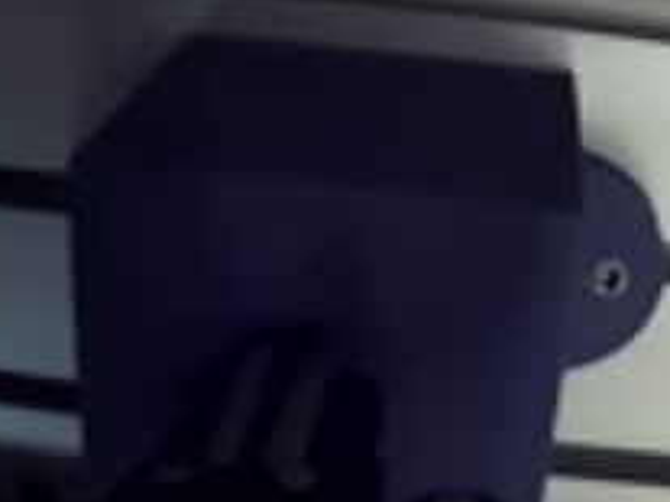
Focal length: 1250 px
At what distance from the camera does point <623, 69> appear? Answer in centimeters.
Approximately 22.7 centimetres.

For point <30, 351> and point <425, 212>, whose distance to the camera is larger?
Point <30, 351>.

Camera distance of point <412, 8>? Answer in centimeters.
Approximately 23.1 centimetres.

I'd like the distance from the camera to point <279, 338>. Answer in centimeters.
Approximately 17.7 centimetres.

How far away from the viewer does point <597, 442> sit? Answer in centimeters.
Approximately 26.0 centimetres.

